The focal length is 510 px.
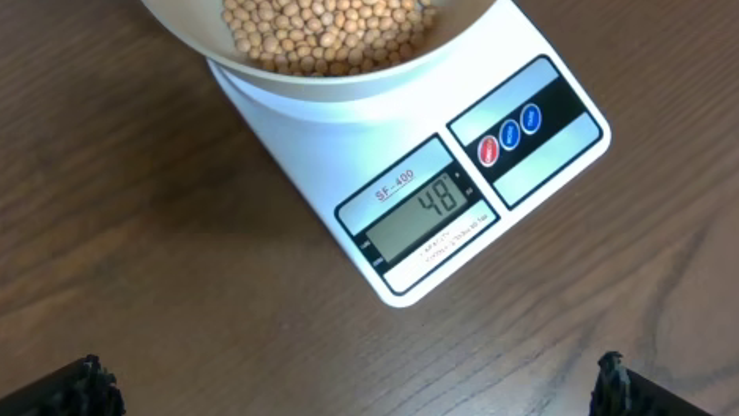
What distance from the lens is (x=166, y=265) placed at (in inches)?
10.44

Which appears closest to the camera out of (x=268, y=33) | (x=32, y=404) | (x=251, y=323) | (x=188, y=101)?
(x=32, y=404)

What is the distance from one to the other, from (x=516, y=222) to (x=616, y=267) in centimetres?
5.8

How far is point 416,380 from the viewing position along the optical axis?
0.854 feet

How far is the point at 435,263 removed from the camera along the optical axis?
0.257 meters

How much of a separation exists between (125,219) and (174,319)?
5.9 centimetres

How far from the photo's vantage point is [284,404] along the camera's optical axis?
255 mm

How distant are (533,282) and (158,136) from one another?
21.7 centimetres

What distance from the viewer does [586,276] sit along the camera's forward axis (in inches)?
10.75

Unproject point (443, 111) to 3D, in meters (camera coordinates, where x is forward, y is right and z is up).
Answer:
(0.265, 0.038, 0.050)

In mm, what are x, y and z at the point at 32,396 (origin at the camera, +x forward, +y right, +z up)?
(75, -51, -28)

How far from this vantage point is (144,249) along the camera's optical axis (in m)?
0.266

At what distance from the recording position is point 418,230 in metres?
0.257

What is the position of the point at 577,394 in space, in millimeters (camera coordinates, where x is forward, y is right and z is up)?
(262, 107, -96)

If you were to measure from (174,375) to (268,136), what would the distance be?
0.429 ft

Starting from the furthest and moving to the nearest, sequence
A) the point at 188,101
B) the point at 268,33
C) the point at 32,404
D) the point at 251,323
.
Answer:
the point at 188,101
the point at 251,323
the point at 268,33
the point at 32,404

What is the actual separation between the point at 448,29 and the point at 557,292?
0.145 m

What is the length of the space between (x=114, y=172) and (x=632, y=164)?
284mm

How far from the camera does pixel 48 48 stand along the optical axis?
0.284m

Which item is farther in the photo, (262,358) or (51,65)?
(51,65)

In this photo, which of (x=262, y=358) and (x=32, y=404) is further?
(x=262, y=358)

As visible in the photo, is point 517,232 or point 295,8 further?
point 517,232

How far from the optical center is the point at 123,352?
0.256 metres
